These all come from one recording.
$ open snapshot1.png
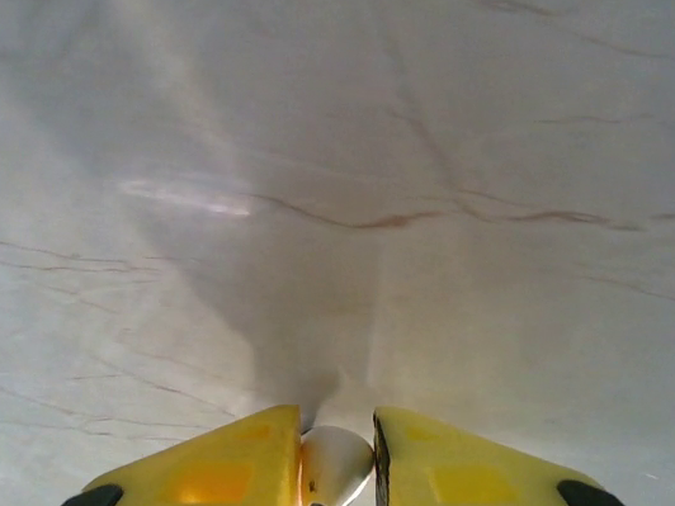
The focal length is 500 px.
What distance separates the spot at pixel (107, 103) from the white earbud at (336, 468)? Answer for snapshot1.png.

7.0 cm.

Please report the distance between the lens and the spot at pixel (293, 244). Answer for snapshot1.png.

7.9 cm.

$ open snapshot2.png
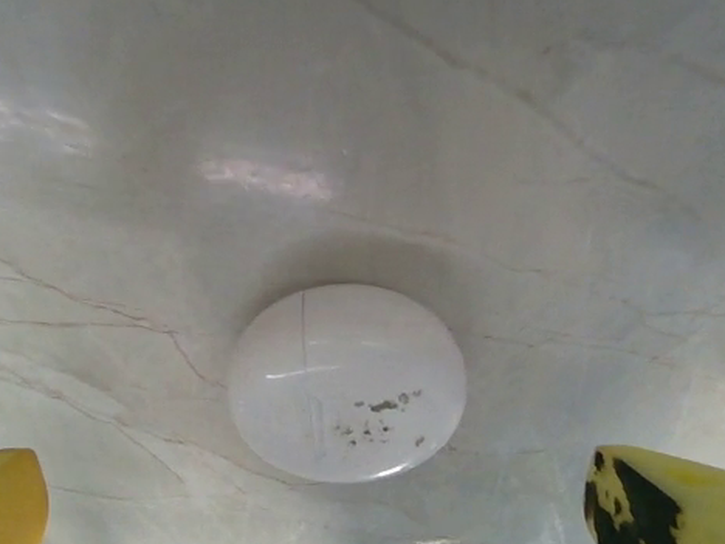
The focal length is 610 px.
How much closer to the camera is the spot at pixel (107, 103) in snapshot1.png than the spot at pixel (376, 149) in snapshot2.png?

3.8 cm.

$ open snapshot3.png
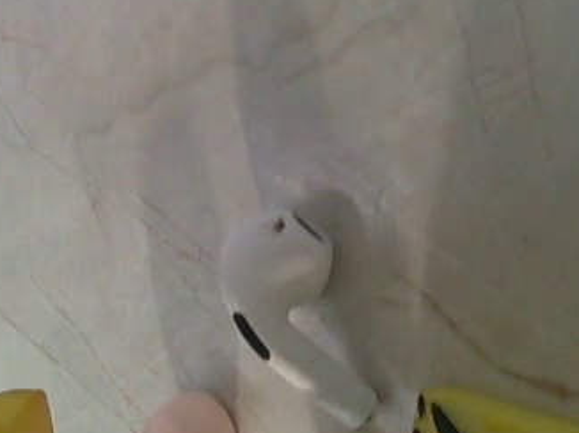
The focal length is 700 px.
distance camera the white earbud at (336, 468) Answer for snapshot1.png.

8.7 cm.

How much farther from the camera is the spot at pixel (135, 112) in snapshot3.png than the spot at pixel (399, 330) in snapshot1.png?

3.9 cm.

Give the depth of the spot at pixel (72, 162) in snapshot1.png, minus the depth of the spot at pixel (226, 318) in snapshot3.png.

-4.4 cm.

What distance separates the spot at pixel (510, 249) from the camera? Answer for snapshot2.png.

12.4 cm.

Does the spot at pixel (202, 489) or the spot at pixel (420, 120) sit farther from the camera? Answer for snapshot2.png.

The spot at pixel (202, 489).

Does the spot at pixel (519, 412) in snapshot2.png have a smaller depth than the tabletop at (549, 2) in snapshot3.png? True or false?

False.

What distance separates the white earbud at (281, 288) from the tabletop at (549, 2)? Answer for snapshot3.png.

4.9 cm.

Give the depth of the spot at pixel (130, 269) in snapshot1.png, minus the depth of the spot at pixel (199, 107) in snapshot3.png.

-2.7 cm.

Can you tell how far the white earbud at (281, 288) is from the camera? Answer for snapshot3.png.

9.8 cm.

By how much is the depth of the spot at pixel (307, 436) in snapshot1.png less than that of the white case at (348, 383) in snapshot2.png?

2.3 cm.

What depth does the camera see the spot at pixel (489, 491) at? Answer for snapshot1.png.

7.1 cm.

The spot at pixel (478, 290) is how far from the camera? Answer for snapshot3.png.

9.0 cm.

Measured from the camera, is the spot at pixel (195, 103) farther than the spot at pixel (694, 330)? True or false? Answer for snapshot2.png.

False.

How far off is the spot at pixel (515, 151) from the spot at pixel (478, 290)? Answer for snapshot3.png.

1.8 cm.

